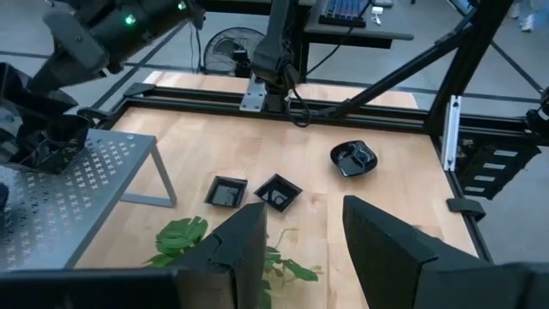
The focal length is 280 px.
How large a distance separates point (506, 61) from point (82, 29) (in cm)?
373.9

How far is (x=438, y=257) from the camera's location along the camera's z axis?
0.060m

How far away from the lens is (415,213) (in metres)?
0.477

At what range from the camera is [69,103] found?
0.339 metres

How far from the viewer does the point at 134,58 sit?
2.686 m

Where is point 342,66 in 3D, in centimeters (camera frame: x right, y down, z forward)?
(61.7, -84.5, 258.3)

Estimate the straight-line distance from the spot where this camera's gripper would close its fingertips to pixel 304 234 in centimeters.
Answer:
35.2

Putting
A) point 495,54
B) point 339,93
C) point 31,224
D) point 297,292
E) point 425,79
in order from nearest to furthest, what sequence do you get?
point 31,224
point 297,292
point 339,93
point 425,79
point 495,54

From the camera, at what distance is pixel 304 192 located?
0.505 meters

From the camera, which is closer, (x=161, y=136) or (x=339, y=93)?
(x=161, y=136)

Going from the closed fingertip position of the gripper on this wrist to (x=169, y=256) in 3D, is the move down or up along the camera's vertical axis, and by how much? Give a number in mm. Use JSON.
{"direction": "down", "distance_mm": 85}

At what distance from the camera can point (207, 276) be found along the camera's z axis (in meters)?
0.046

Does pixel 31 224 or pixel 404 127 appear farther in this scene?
pixel 404 127

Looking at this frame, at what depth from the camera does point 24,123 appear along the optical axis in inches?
12.27

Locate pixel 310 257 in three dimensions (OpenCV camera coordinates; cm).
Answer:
(5.2, 15.1, 41.5)

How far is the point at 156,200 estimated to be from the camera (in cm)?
48.1

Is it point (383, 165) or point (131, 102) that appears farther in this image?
point (131, 102)

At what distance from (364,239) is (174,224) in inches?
10.48

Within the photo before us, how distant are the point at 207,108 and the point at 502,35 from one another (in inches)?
161.26

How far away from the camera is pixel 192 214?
46.5cm

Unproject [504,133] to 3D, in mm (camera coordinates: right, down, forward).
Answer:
(509, -53, 612)

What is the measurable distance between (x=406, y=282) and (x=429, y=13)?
4.606 meters

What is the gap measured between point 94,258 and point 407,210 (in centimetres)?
50.6

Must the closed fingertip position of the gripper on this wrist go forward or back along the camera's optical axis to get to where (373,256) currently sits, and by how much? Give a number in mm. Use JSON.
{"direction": "back", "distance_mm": 30}

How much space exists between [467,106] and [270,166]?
2.323 metres

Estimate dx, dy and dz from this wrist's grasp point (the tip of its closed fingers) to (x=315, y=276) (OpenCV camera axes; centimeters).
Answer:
(3.7, 12.8, 23.0)

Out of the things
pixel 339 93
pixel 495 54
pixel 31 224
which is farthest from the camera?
pixel 495 54
